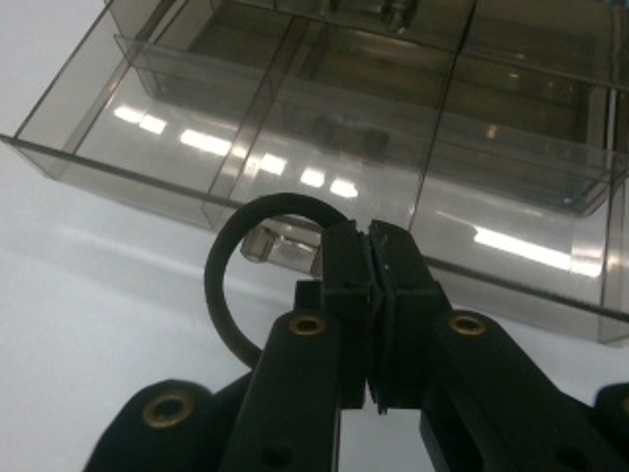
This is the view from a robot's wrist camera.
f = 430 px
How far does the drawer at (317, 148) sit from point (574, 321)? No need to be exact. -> 14 cm.
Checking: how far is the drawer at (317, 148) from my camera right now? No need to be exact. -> 22 cm.
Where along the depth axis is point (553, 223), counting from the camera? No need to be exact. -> 20 cm.
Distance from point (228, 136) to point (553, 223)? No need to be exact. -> 17 cm.
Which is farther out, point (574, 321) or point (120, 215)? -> Point (120, 215).
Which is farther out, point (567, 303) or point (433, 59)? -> Point (433, 59).
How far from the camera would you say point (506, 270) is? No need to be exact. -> 19 cm.
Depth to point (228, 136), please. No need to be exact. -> 23 cm.
